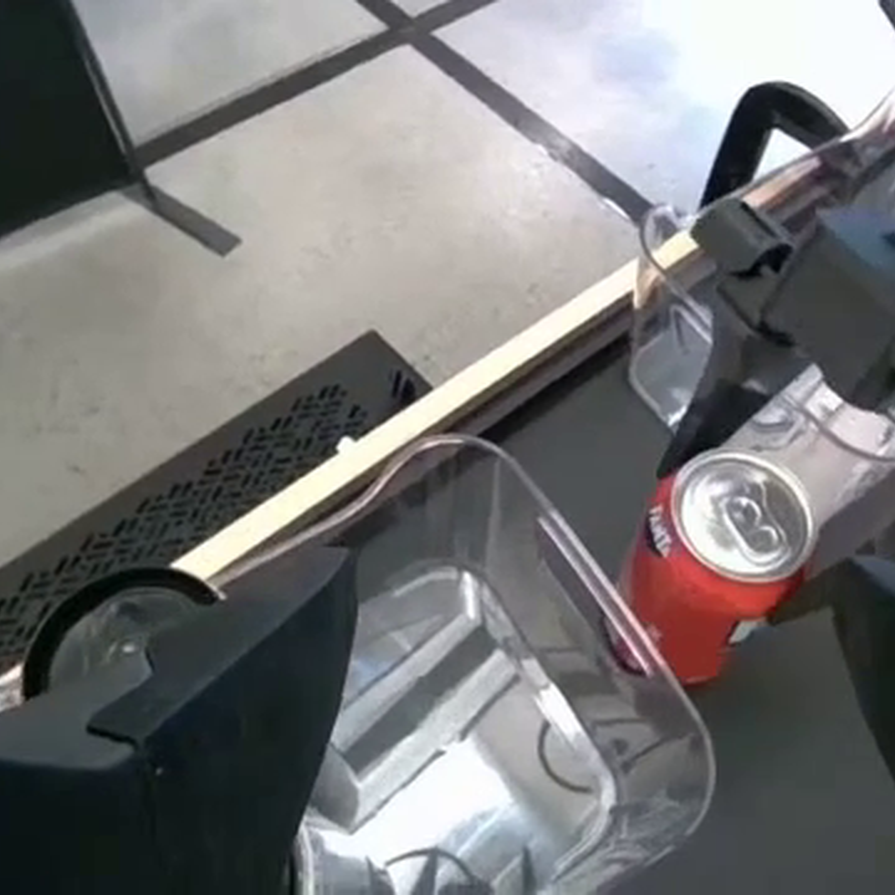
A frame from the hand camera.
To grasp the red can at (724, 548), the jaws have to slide right.
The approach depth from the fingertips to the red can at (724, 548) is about 16 cm.
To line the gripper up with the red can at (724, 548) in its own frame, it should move 6 cm right and 7 cm down.
